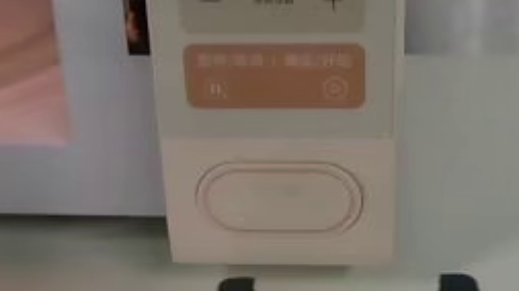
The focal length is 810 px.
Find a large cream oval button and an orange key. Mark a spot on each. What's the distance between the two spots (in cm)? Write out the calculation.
Large cream oval button: at (282, 199), depth ≈ 28.1 cm
Orange key: at (277, 74), depth ≈ 26.4 cm
Difference in the image plane ≈ 4.4 cm
Depth difference = 28.1 - 26.4 = 1.7 cm
Distance = √(difference in the image plane² + depth difference²) = √(4.4² + 1.7²) = 4.7 cm
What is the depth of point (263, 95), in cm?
26.6
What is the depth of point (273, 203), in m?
0.28
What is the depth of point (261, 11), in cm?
25.6
